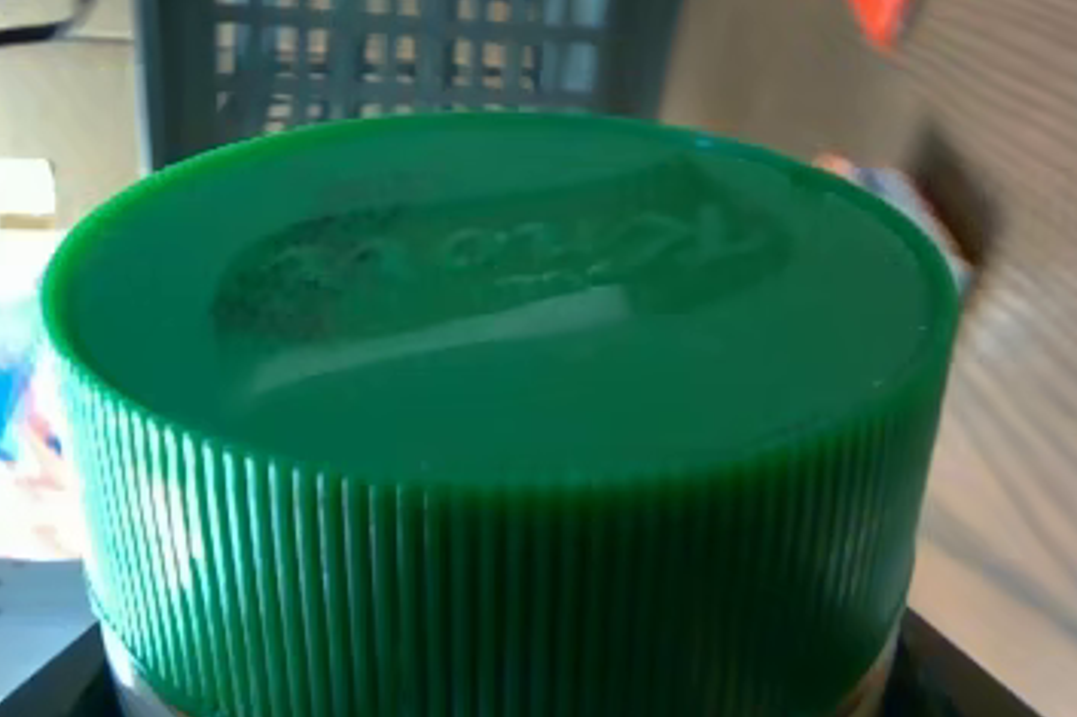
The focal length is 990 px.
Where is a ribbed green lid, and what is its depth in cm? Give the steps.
Pixel: (504, 361)
Edges: (77, 460), (925, 460)
Span in the image = 925 - 77 = 848 px
True span ~ 5.8 cm
Depth = focal length * true span / span in the image = 990 * 5.8 / 848 = 6.8 cm
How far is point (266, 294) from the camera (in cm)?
7.3
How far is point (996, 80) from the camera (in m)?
0.249
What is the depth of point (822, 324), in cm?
7.0
